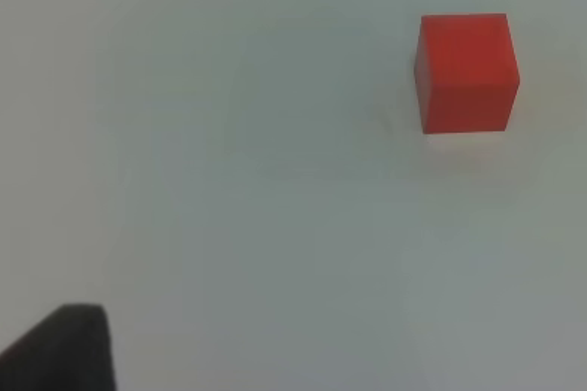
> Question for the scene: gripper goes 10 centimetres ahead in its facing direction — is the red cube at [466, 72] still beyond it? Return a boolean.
true
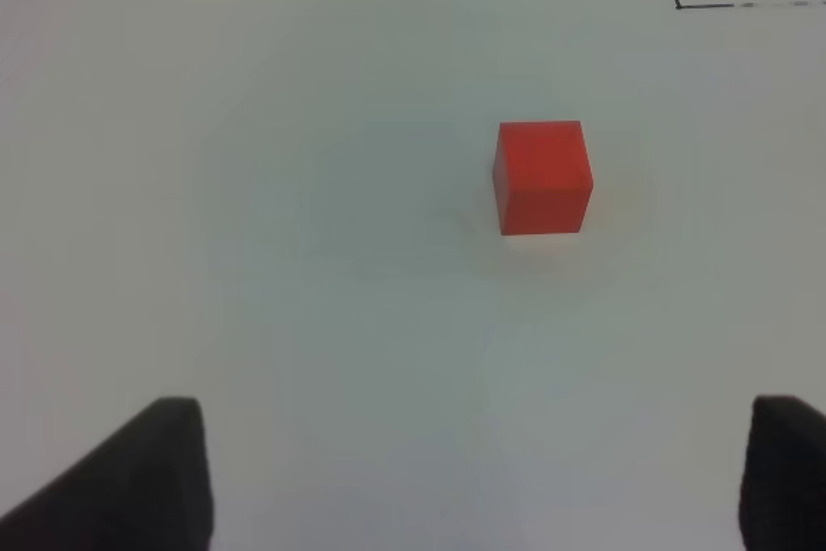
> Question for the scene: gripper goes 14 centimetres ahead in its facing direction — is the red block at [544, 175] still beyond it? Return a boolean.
true
